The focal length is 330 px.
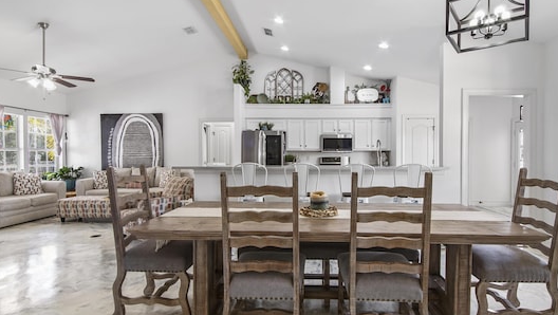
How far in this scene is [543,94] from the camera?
3.76 meters

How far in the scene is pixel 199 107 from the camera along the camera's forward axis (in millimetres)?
7249

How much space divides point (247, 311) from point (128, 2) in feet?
13.7

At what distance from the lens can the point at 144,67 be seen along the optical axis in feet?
22.5

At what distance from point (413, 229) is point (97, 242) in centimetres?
413

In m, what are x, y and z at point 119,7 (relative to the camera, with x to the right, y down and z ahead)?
(-2.10, -1.99, 4.46)

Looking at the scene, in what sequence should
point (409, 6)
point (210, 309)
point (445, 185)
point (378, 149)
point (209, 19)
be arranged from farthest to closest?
1. point (378, 149)
2. point (209, 19)
3. point (445, 185)
4. point (409, 6)
5. point (210, 309)

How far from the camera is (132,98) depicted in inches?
290

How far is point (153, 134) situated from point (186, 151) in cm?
80

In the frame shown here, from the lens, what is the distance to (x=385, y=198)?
3.92 metres

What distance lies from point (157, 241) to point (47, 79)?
347cm

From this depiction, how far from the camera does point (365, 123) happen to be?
6457mm

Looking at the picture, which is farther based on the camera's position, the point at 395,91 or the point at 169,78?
the point at 169,78

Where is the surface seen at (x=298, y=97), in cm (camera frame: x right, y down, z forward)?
(42, -124, 674)

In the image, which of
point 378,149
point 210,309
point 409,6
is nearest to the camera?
point 210,309

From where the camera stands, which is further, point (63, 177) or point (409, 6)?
point (63, 177)

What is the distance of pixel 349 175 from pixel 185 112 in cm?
455

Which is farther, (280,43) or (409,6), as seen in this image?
(280,43)

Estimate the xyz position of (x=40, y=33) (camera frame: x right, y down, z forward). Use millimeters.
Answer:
(-3330, -1749, 4799)

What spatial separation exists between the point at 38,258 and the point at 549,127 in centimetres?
603

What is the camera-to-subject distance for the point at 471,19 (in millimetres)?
1938

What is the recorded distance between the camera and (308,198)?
3.41 meters

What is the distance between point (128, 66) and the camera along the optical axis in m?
6.63
